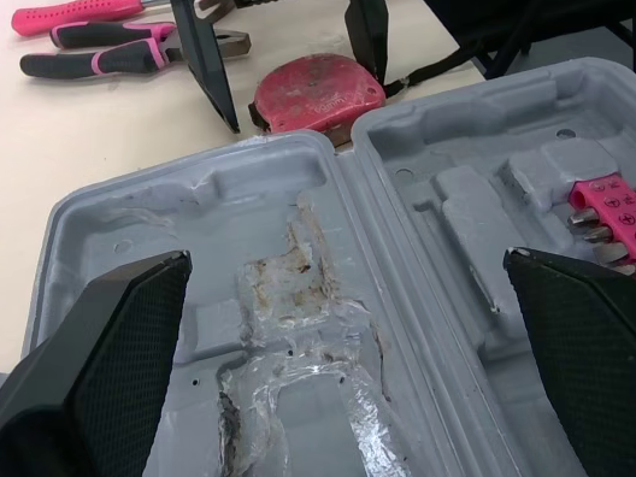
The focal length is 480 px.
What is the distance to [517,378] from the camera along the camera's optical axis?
0.441 feet

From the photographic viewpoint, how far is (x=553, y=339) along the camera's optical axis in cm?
8.5

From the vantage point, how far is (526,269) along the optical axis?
0.09m

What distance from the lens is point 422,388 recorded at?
135mm

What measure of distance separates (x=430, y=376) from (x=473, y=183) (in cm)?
7.7

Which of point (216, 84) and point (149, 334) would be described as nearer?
point (149, 334)

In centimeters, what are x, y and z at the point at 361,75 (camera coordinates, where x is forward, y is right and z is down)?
(22.9, 2.1, -7.9)

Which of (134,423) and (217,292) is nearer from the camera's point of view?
(134,423)

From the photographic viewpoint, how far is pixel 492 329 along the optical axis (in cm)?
14.3

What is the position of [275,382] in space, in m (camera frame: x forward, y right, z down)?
(0.149, -0.014, 0.045)

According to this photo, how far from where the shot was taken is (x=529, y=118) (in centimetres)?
20.0

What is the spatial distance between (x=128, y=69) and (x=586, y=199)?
10.27 inches

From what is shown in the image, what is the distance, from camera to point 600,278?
2.98 inches

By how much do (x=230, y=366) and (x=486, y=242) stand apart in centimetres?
9.4

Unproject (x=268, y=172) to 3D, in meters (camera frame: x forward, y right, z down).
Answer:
(0.200, -0.021, -0.028)

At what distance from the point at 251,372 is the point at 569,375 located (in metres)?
0.10

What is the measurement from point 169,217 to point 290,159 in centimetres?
5.6

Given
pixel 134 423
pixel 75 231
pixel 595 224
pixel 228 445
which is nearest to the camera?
pixel 134 423

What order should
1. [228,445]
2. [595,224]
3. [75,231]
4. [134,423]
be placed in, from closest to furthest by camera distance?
1. [134,423]
2. [228,445]
3. [595,224]
4. [75,231]

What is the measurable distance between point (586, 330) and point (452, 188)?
10.8cm

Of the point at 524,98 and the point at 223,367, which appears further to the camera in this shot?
the point at 524,98

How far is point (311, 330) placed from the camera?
0.16 m

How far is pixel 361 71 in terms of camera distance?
23.1 cm
